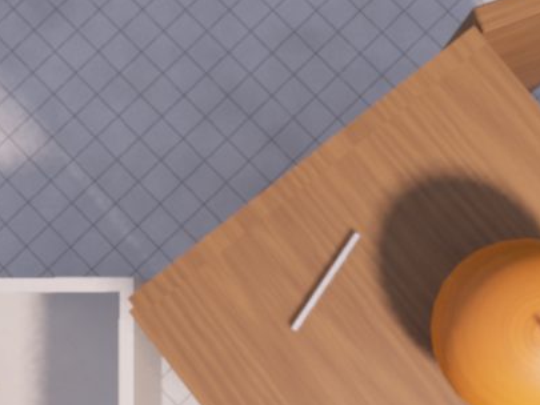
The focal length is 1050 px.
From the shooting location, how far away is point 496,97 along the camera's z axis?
0.53 meters

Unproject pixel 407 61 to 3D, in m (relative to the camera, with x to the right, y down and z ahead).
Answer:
(0.131, -0.134, 1.003)

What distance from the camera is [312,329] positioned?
1.708 feet

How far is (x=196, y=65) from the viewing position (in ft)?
3.29

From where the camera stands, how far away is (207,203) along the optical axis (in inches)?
38.99

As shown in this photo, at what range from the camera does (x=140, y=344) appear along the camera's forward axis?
806 millimetres

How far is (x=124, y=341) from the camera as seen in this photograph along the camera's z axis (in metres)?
0.76

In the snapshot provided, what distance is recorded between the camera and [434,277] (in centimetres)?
52.3

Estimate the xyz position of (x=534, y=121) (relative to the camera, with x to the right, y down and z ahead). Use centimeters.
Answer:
(13.2, -4.1, 53.0)

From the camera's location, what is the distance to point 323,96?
1000 mm

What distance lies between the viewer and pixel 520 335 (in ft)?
1.46
